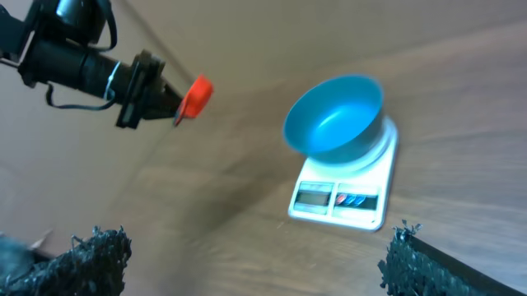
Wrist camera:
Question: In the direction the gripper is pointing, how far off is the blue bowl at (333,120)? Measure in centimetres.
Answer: 40.5 cm

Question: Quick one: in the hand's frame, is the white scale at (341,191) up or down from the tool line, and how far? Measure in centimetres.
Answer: 16.8 cm down

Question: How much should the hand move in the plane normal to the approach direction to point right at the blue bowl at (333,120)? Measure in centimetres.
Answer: 13.3 cm right; 9.2 cm down

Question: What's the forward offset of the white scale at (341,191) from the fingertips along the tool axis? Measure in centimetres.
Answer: 28.2 cm

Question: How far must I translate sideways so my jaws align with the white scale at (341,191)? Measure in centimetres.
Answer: 12.4 cm right

